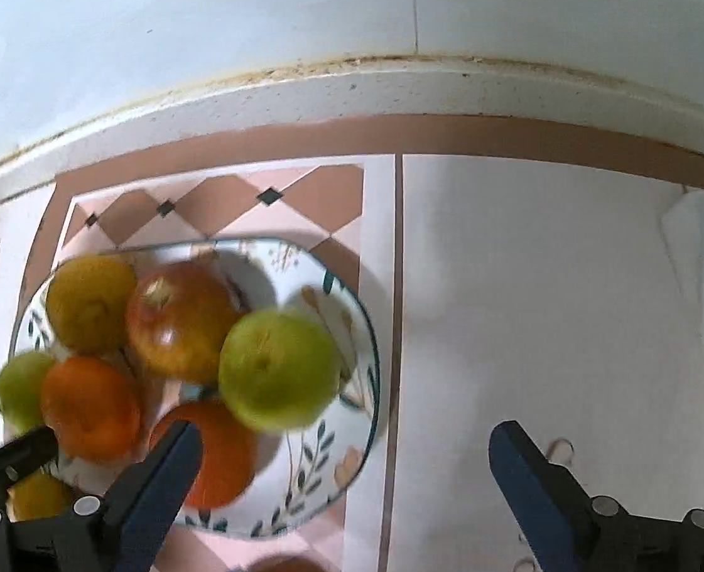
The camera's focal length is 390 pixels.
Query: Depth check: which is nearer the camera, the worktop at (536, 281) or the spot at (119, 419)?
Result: the spot at (119, 419)
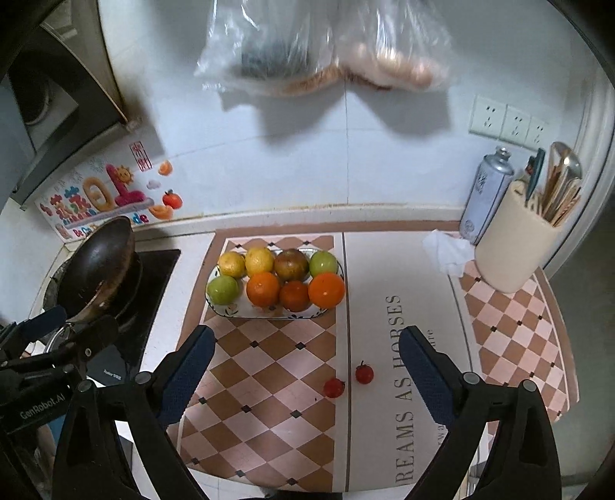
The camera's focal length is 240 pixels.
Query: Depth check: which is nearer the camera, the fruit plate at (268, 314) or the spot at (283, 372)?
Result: the spot at (283, 372)
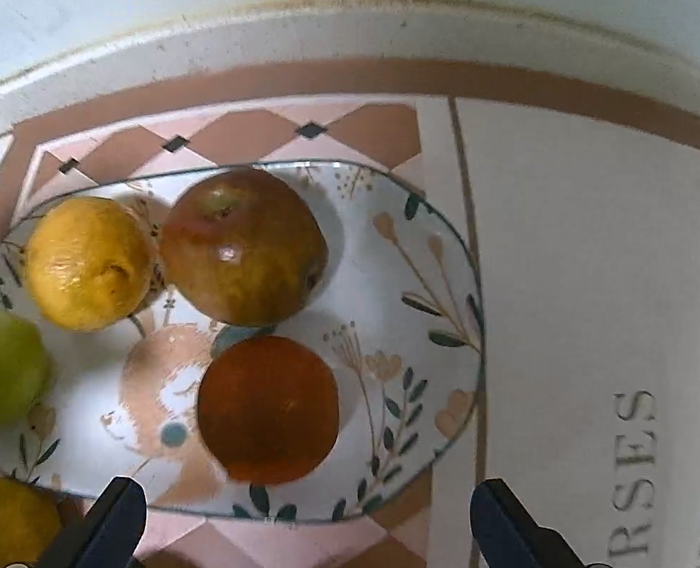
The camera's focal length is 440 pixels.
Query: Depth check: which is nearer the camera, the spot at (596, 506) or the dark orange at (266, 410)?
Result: the dark orange at (266, 410)
